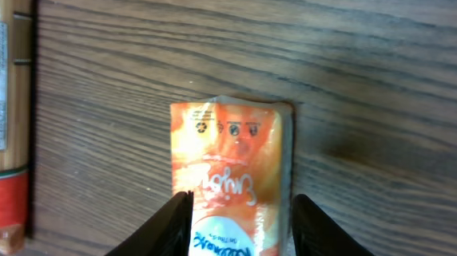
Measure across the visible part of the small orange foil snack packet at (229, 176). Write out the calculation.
Actual span: about 5.3 cm
Edge pixels: (172, 176), (289, 176)
Apparent span = 289 - 172 = 117 px
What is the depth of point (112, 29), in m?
0.150
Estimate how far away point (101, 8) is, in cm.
15.1
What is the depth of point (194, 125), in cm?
11.2
